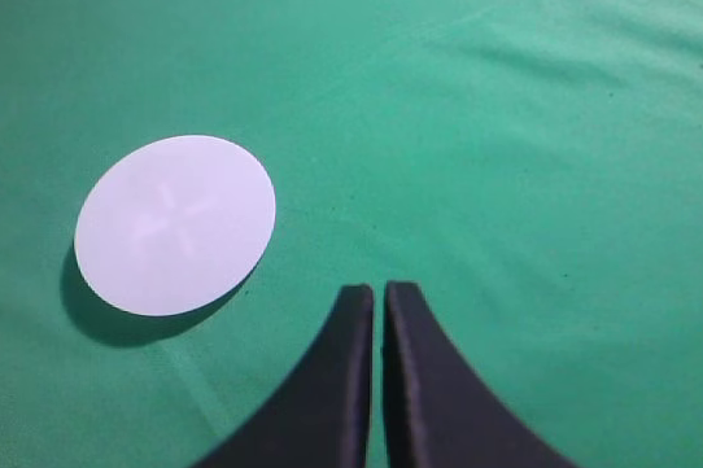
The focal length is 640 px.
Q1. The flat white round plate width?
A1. Approximately 4.7 in.

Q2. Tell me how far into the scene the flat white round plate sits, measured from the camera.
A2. Approximately 15.0 in.

